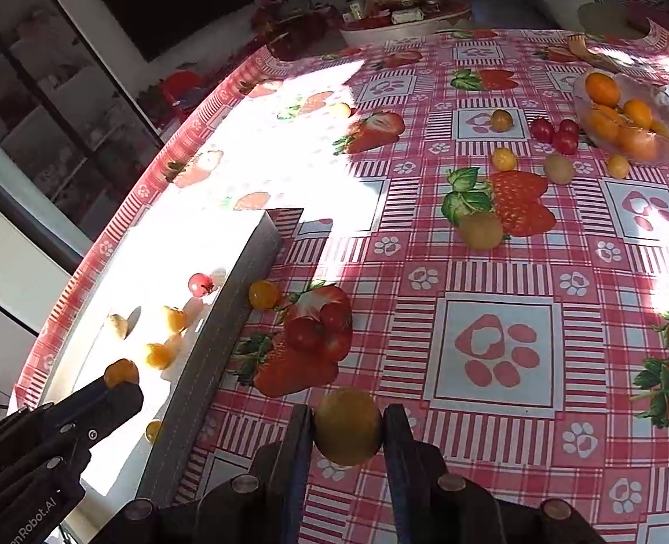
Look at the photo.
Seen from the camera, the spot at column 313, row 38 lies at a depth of 3.086 metres.
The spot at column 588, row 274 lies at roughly 0.178 metres from the camera.
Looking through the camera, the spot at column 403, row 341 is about 0.199 metres away.
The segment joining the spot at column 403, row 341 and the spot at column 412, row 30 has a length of 1.707 metres.
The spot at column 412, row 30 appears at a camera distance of 1.377 metres.
